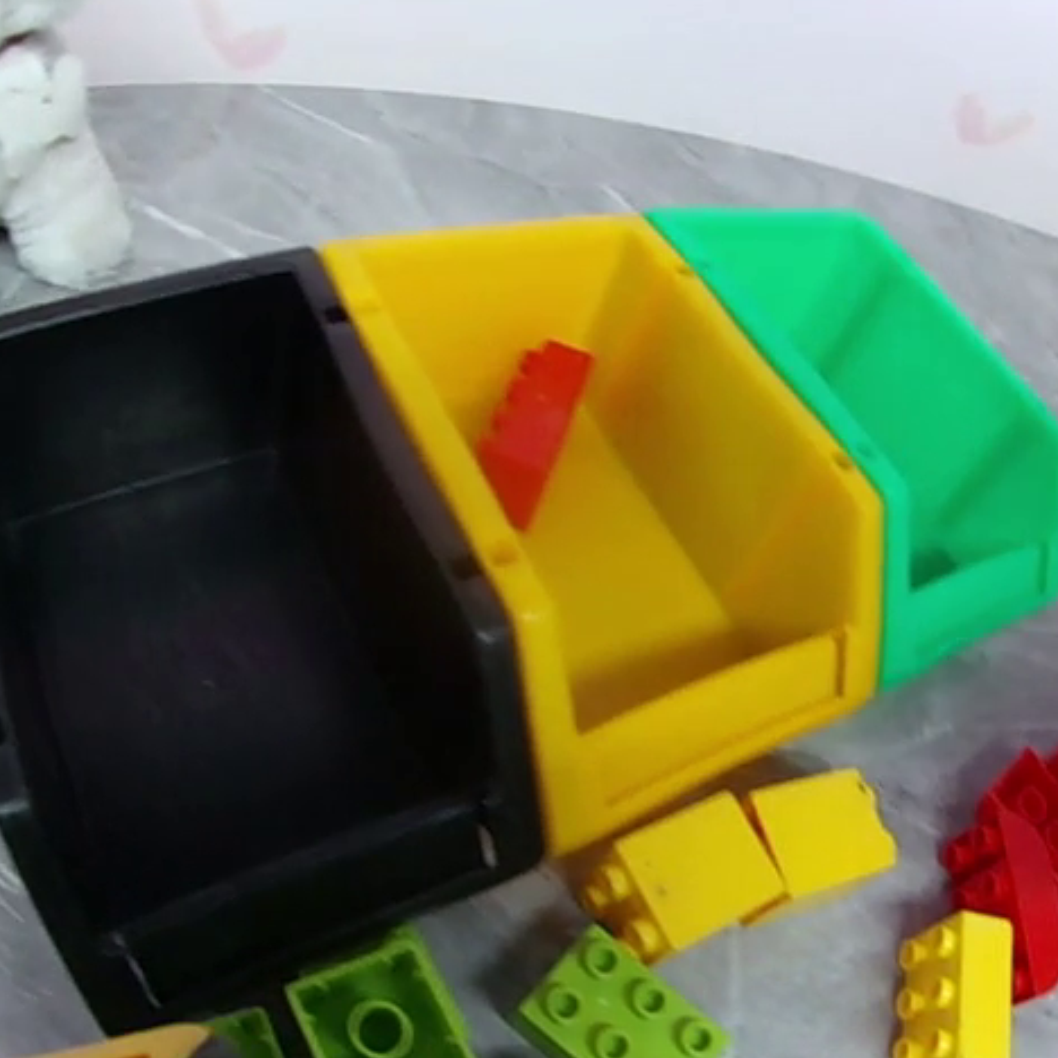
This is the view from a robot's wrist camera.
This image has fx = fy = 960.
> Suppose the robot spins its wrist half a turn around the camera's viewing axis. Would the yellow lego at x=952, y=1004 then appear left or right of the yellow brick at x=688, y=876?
Left
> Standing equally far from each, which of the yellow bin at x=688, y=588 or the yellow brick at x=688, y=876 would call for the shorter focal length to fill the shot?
The yellow bin
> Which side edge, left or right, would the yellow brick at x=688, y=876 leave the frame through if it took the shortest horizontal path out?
Right
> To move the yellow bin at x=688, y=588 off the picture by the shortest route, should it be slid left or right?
Right
